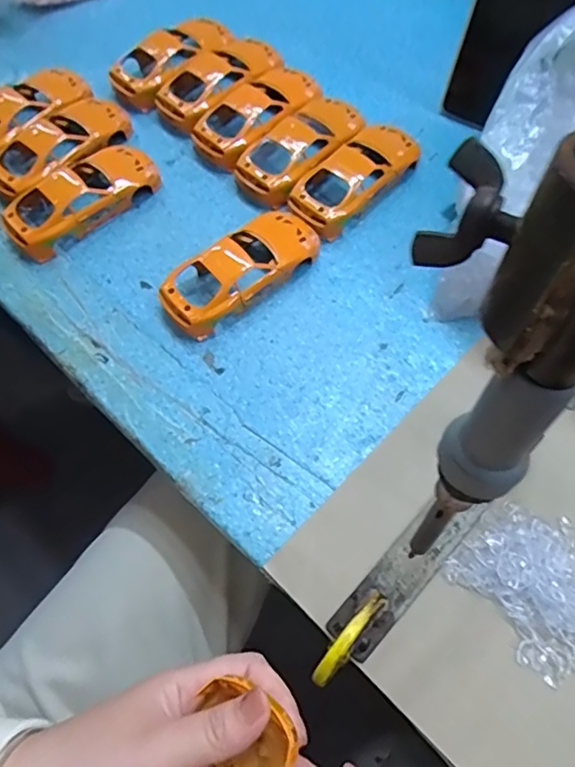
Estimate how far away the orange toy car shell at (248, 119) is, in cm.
49.1
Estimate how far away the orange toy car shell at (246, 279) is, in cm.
42.2
